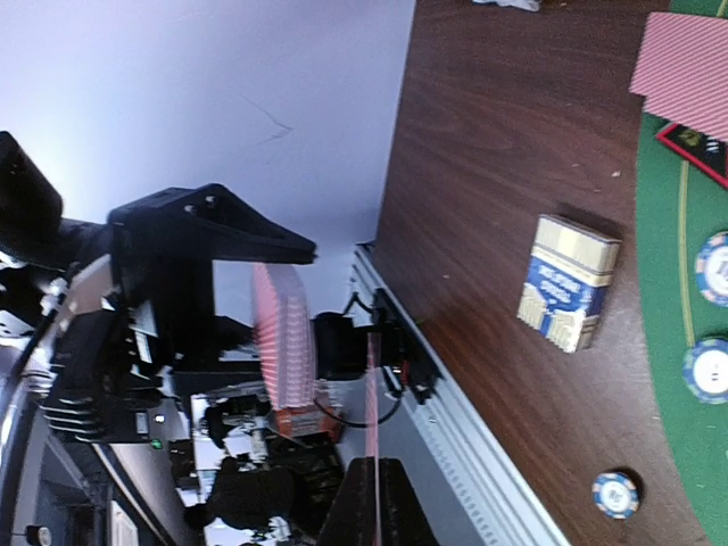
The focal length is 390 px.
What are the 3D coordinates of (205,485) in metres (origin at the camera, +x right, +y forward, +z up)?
(-1.571, 3.075, -2.057)

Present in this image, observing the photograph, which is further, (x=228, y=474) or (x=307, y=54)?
(x=228, y=474)

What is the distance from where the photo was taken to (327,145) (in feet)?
1.922

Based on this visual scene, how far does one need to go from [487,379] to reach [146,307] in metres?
0.333

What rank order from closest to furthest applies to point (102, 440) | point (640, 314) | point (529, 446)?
point (102, 440), point (640, 314), point (529, 446)

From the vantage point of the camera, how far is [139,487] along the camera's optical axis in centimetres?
366.2

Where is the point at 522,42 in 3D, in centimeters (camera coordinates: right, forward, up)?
(14.0, 29.2, 20.8)

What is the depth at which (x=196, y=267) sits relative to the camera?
0.690ft

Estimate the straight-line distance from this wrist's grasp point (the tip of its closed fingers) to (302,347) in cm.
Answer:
7.7

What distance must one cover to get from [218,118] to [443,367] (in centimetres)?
46.6

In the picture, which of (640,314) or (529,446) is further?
(529,446)

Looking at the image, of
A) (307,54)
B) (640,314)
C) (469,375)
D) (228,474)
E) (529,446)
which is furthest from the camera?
(228,474)

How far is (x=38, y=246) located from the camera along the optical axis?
16.2 centimetres

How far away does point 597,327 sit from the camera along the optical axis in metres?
0.254

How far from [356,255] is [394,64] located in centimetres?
34.5

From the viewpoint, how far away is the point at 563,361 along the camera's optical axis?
288 mm

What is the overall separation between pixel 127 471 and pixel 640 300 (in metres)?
5.049

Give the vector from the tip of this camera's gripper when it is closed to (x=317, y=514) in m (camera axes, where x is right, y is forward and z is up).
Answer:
(-0.413, 2.556, -1.901)

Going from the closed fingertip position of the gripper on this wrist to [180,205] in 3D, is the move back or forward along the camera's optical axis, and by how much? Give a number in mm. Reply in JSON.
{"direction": "forward", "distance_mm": 75}

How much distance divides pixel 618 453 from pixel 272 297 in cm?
27.3

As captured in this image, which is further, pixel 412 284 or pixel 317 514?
pixel 317 514

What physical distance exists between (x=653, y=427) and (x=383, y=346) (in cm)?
37.4

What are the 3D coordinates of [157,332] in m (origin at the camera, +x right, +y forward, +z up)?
(-0.109, 0.176, -0.032)

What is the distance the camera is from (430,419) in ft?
1.613

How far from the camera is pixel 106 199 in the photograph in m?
0.503

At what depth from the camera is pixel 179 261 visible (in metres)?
0.188

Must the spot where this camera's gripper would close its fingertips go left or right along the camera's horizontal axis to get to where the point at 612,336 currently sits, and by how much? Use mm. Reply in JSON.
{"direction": "right", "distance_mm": 176}
